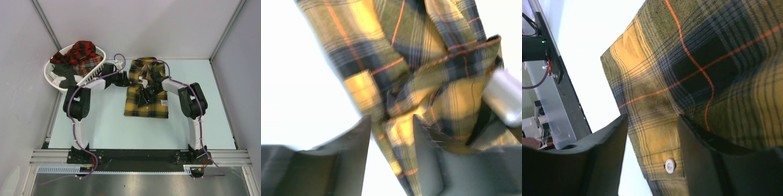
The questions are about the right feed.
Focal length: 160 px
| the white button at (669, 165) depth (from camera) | 15 centimetres. |
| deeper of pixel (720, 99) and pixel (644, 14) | Pixel (644, 14). |
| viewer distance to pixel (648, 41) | 14 centimetres. |
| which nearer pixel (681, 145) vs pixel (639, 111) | Pixel (681, 145). |
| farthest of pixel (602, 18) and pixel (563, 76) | Pixel (563, 76). |
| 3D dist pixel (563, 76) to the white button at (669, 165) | 38 centimetres. |
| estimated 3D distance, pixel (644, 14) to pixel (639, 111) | 9 centimetres. |
